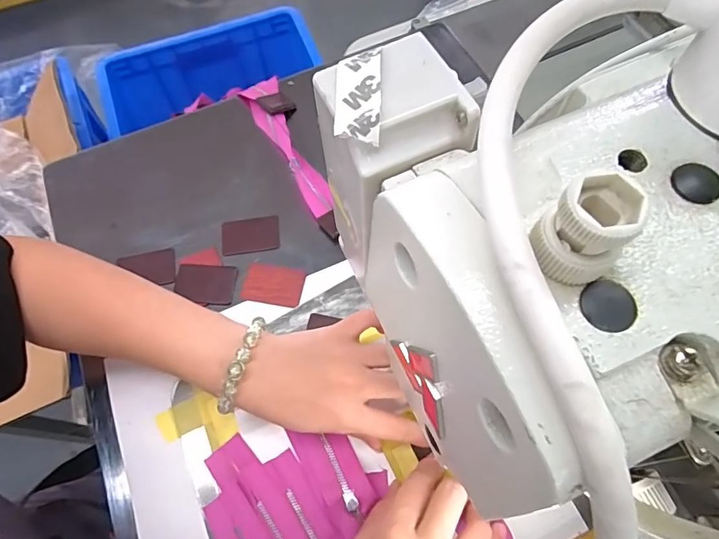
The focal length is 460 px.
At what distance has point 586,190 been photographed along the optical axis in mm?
100

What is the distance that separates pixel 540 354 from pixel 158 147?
0.467m

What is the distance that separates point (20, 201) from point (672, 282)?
0.638m

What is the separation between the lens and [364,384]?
0.308 m

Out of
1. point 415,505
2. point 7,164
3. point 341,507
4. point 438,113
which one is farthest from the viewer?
point 7,164

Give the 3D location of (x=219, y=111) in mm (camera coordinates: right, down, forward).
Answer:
(-148, -167, 486)

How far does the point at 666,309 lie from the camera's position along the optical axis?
108mm

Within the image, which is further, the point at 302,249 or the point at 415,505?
the point at 302,249

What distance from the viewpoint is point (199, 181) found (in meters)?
0.452

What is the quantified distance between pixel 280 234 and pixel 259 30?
582 mm

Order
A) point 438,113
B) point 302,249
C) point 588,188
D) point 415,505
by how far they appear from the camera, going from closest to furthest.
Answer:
point 588,188, point 438,113, point 415,505, point 302,249

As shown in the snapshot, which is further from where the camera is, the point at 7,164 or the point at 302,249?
the point at 7,164

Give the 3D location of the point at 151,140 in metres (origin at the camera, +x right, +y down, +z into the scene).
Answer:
(-0.214, -0.133, 0.473)

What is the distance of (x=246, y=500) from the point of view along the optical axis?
0.325 m

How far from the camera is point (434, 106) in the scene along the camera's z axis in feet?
0.504

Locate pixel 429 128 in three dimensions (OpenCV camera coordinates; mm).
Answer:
(24, -48, 155)

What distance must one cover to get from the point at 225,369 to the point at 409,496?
141 millimetres

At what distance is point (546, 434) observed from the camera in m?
0.100

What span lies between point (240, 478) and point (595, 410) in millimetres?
298

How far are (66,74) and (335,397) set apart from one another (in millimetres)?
771

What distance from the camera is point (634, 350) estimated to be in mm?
104

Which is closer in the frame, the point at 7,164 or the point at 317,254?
the point at 317,254

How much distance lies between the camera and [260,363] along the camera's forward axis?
0.308m
